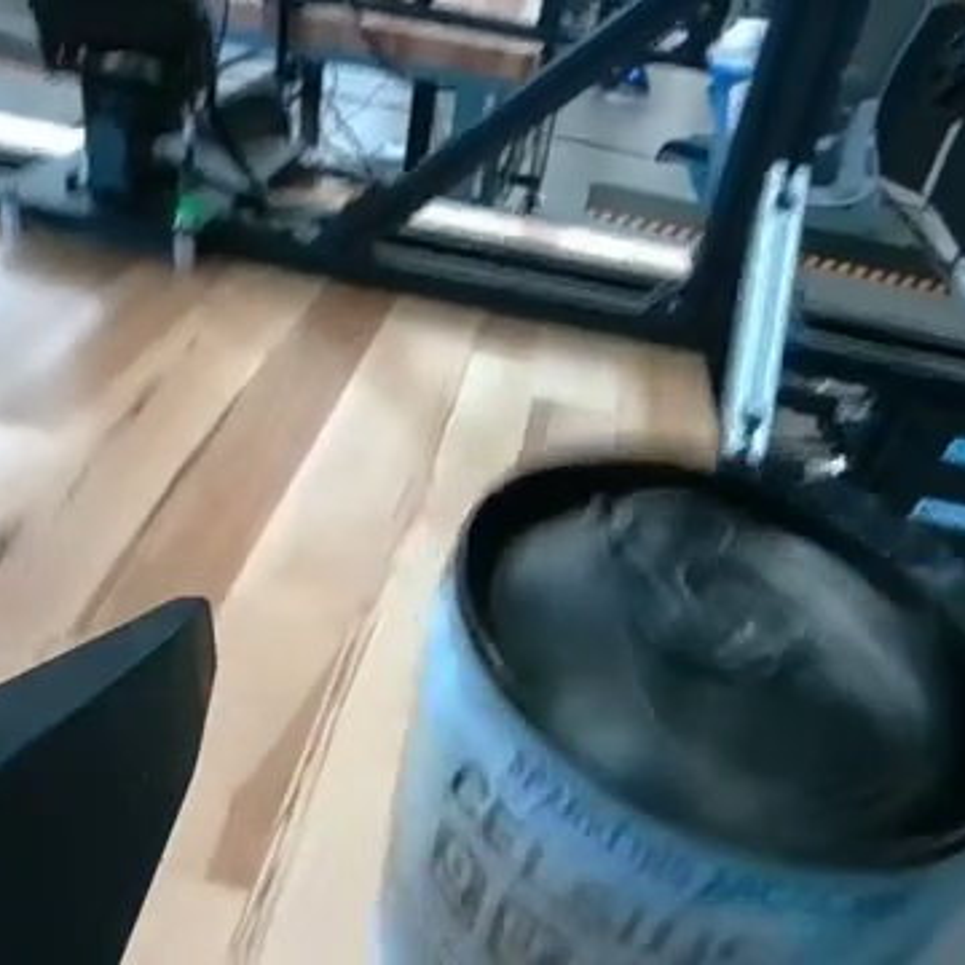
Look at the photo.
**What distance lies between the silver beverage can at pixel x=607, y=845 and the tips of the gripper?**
4.2 cm

